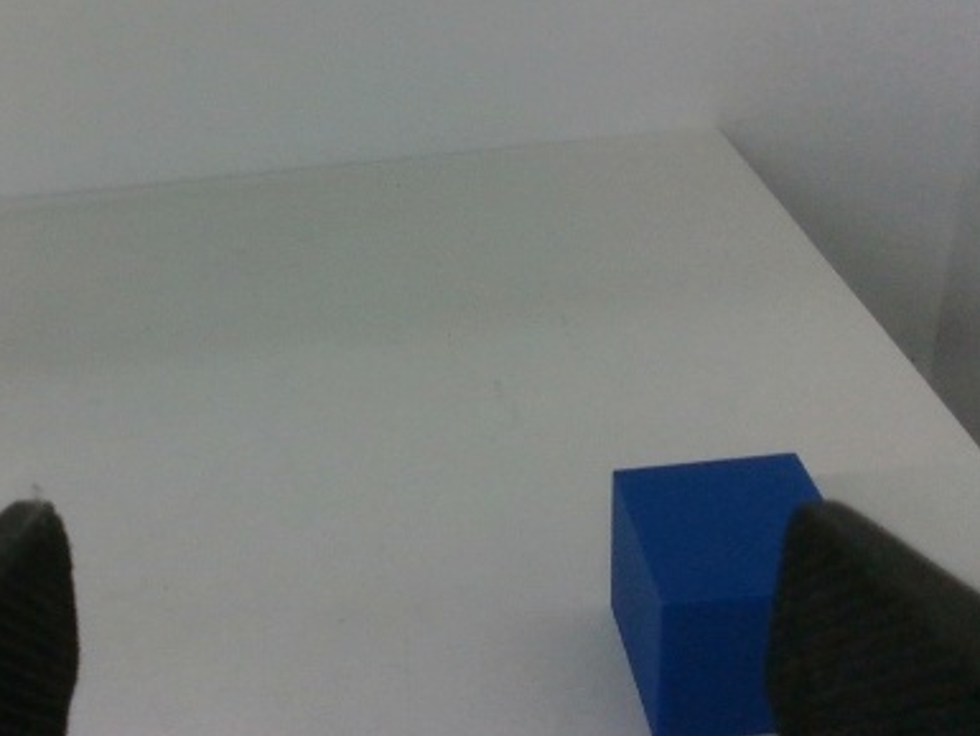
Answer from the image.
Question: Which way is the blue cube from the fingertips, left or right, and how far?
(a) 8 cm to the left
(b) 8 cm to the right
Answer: (b) 8 cm to the right

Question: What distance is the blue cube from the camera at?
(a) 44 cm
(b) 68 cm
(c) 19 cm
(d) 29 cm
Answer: (d) 29 cm

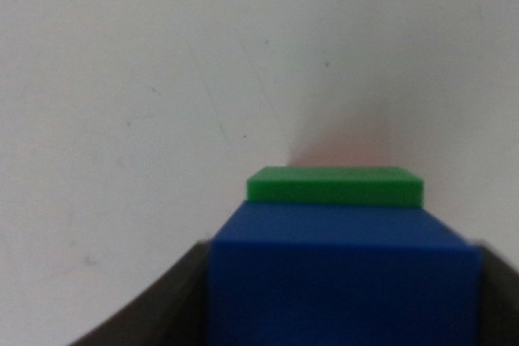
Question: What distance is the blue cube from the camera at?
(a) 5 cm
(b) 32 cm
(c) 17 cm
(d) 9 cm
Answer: (d) 9 cm

